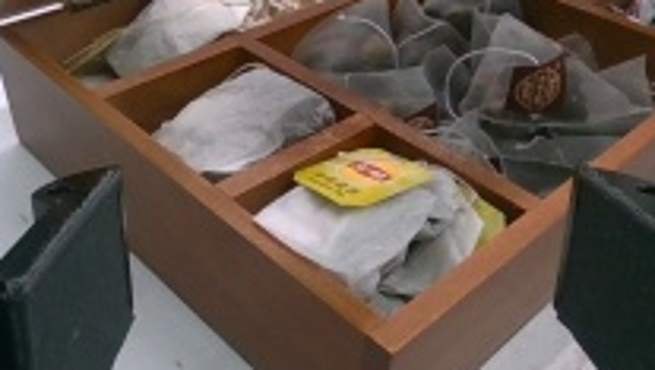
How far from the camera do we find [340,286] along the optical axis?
158mm

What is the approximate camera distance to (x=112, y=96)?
21.6 cm

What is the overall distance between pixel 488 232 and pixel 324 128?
0.064m

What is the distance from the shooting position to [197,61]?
23.5cm

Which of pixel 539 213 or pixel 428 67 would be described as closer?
pixel 539 213

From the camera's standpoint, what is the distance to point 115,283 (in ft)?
0.343

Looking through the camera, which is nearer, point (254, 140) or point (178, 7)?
point (254, 140)

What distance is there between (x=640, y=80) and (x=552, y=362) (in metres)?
0.111

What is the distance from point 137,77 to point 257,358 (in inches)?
3.95

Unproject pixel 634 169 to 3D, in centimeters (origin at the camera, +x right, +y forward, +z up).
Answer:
(9.5, 22.0, 0.5)

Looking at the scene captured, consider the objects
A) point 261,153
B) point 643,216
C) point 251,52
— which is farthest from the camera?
point 251,52

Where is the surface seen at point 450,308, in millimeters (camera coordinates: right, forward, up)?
(28, 158, -28)

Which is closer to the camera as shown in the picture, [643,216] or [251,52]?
[643,216]

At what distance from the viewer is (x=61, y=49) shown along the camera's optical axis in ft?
0.852

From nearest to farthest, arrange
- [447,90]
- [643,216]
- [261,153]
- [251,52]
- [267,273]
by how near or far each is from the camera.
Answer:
[643,216]
[267,273]
[261,153]
[251,52]
[447,90]

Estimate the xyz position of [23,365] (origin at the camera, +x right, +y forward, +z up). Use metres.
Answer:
(-0.033, 0.073, -0.020)

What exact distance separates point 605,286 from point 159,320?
150mm

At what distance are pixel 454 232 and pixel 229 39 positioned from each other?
11.4 cm

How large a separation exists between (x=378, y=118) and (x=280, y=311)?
2.88 inches

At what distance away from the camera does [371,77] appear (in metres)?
0.232

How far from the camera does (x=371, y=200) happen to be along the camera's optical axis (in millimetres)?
179

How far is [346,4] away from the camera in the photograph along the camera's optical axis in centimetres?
27.9

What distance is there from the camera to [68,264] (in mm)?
84
